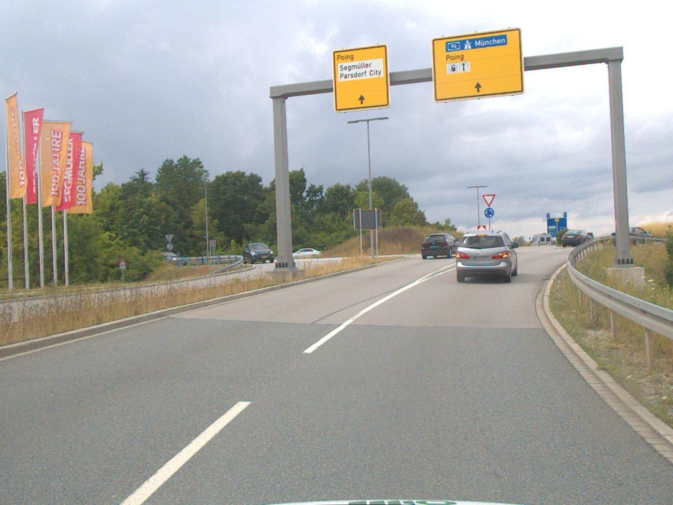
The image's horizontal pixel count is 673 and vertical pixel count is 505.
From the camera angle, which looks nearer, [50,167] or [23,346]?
[23,346]

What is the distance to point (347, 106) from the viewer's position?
930 inches

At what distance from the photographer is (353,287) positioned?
21034 mm

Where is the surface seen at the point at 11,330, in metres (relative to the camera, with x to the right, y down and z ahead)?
(-4.76, 1.09, 10.20)

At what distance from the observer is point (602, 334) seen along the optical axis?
10969 mm

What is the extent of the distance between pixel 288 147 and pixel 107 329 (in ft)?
46.8

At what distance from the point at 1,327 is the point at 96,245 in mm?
36153

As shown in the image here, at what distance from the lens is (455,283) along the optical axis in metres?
21.8

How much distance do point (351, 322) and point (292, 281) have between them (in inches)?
381

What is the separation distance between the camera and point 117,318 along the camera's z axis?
12.6 m

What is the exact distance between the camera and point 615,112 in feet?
70.0

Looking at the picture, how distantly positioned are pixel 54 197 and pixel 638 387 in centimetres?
3167

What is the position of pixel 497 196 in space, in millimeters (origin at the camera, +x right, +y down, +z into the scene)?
(9657, -3175, 40212)

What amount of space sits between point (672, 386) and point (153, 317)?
30.6 ft

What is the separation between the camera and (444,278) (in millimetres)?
24163

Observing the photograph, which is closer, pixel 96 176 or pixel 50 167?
pixel 50 167

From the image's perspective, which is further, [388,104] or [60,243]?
[60,243]

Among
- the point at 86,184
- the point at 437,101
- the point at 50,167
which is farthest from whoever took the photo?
the point at 86,184

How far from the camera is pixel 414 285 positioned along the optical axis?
850 inches

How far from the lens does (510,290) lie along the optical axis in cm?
1906

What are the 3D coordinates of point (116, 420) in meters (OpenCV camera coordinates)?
(-1.94, 1.41, 6.11)

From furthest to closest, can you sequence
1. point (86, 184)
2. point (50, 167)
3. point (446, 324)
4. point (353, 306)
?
point (86, 184) > point (50, 167) > point (353, 306) > point (446, 324)

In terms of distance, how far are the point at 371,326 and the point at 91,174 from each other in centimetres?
3002
